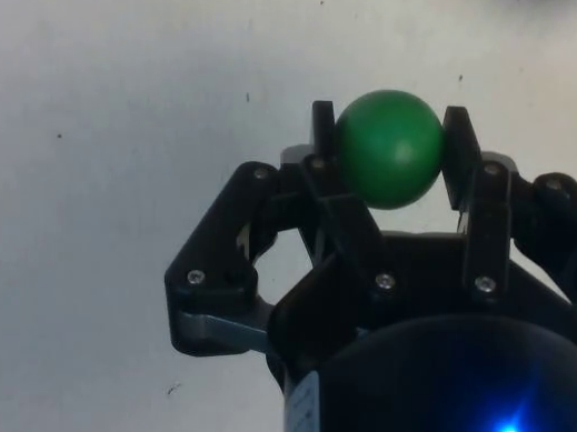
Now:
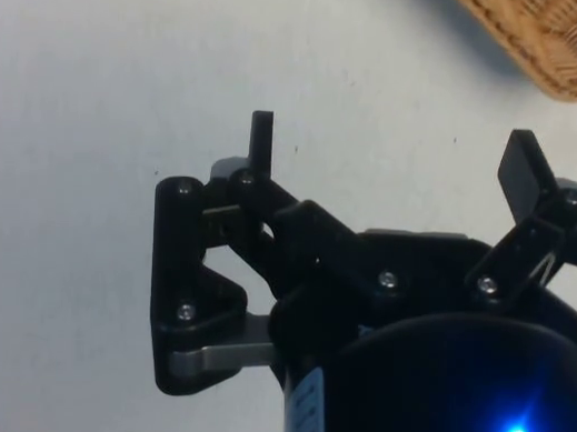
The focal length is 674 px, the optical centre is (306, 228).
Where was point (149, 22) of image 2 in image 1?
out of view
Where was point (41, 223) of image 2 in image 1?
out of view
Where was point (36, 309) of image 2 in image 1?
out of view
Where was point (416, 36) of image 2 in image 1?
out of view
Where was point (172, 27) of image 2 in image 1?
out of view
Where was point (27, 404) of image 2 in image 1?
out of view
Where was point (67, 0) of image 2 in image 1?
out of view
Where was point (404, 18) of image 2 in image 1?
out of view
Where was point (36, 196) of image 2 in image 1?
out of view
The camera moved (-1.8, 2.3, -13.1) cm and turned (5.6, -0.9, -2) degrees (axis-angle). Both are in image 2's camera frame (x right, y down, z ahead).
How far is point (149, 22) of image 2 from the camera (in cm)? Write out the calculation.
In image 1: out of view, so can't triangulate
Depth by eye ≈ 48.6 cm
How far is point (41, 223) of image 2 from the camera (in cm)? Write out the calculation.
In image 1: out of view, so can't triangulate
Depth by eye ≈ 56.1 cm
